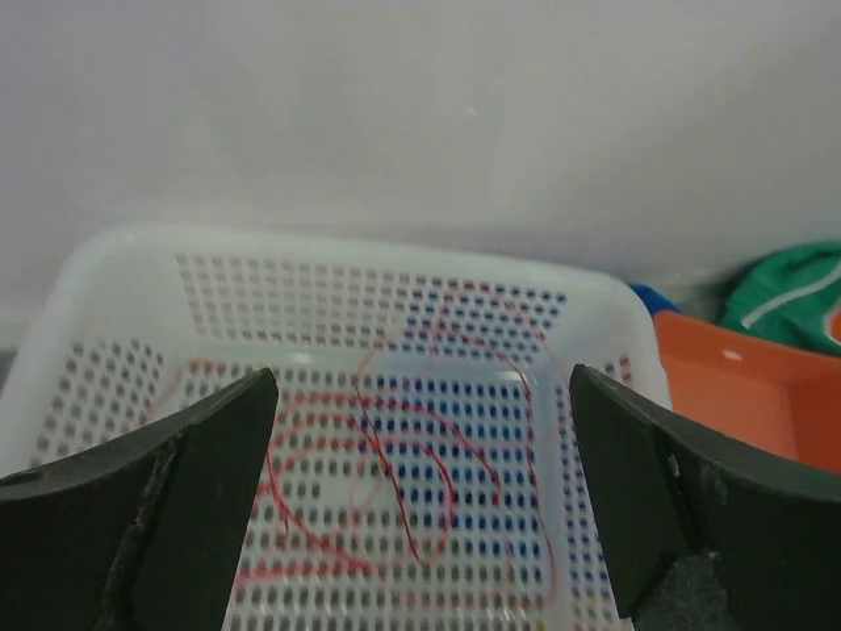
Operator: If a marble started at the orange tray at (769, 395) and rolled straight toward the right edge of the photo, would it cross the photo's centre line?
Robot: no
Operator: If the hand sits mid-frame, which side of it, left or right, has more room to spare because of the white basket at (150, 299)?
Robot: right
